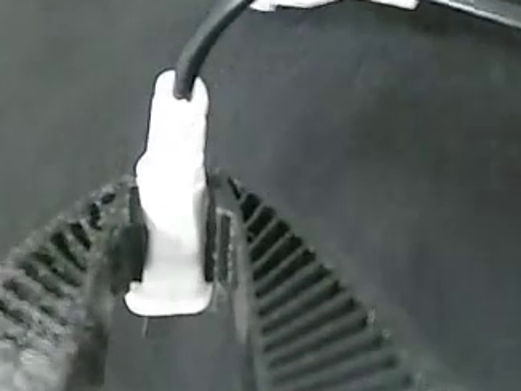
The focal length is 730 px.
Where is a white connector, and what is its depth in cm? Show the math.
Pixel: (173, 289)
Endpoints: (168, 71), (168, 314)
Apparent span = 314 - 71 = 243 px
Real span: about 4.4 cm
Depth = focal length * real span / apparent span = 730 * 4.4 / 243 = 13.2 cm
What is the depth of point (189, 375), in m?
0.178
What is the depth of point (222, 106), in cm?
18.0
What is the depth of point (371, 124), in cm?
16.9
